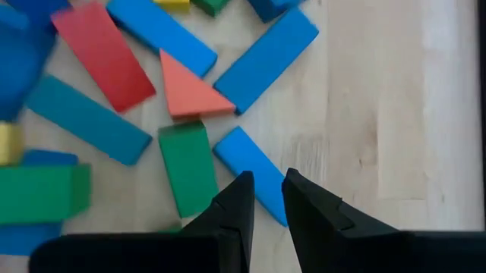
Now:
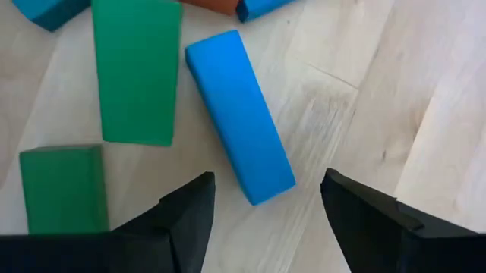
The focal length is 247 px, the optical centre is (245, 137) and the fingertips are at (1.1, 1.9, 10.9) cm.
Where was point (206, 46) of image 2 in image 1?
[226, 142]
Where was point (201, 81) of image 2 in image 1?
[229, 163]
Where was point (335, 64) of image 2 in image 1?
[305, 117]
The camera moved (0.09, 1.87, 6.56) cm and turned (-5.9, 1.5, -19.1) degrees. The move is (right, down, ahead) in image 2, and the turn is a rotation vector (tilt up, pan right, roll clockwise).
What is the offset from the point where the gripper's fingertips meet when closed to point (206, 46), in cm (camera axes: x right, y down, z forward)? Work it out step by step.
In image 1: (226, 142)
Lens distortion: small
Without the rotation = (226, 142) rotated by (5.9, -1.5, 19.1) degrees = (223, 109)
Disparity in y = 109 − 46 = 63 px
Pixels from centre = 109 − 137 = -28 px
Depth = (focal length × move down − pixels from centre × move ahead) ÷ disparity = (247 × 1.87 − (-28) × 6.56) ÷ 63 = (461.89 − (-183.68)) ÷ 63 = 645.57 ÷ 63 = 10.2 cm
Right of the camera = (x − centre x) × depth ÷ focal length = (206 − 245) × 10.2 ÷ 247 = -1.6 cm
Down from the camera = (y − centre y) × depth ÷ focal length = (46 − 137) × 10.2 ÷ 247 = -3.8 cm
From the fingertips = (right, down, depth) − fingertips = (-1.6, -3.8, 10.2) − (1.1, 1.9, 10.9) = (-2.7, -5.7, -0.7) cm
Between the fingers? no
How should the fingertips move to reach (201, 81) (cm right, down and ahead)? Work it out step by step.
In image 1: (229, 163)
Lens distortion: small
Without the rotation = (229, 163) rotated by (5.9, -1.5, 19.1) degrees = (219, 130)
Disparity in y = 130 − 81 = 49 px
Pixels from centre = 130 − 137 = -7 px
Depth = (focal length × move down − pixels from centre × move ahead) ÷ disparity = (247 × 1.87 − (-7) × 6.56) ÷ 49 = (461.89 − (-45.92)) ÷ 49 = 507.81 ÷ 49 = 10.4 cm
Right of the camera = (x − centre x) × depth ÷ focal length = (201 − 245) × 10.4 ÷ 247 = -1.9 cm
Down from the camera = (y − centre y) × depth ÷ focal length = (81 − 137) × 10.4 ÷ 247 = -2.4 cm
From the fingertips = (right, down, depth) − fingertips = (-1.9, -2.4, 10.4) − (1.1, 1.9, 10.9) = (-3.0, -4.3, -0.5) cm
Between the fingers? no
